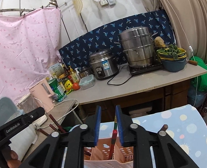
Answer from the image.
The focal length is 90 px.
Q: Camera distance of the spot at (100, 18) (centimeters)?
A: 96.8 cm
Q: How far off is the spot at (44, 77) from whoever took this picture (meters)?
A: 0.889 m
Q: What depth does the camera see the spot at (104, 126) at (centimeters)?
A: 43.0 cm
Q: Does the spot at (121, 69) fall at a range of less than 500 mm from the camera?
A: No
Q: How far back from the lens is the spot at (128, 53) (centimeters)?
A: 69.8 cm
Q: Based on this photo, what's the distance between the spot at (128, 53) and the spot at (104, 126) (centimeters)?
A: 55.9 cm
